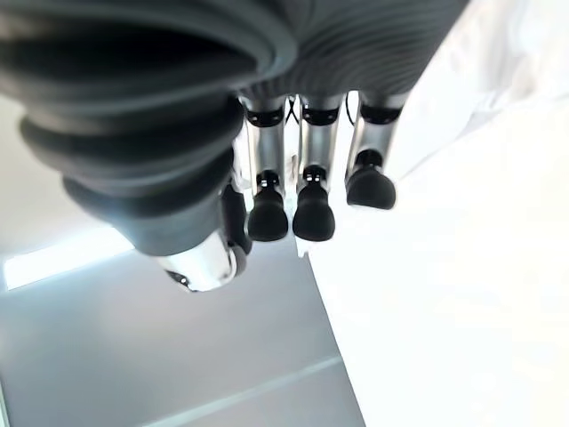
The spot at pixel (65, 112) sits 5 centimeters from the camera.
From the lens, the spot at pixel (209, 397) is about 96 centimeters away.
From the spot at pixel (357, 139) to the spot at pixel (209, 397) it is 106 centimeters.
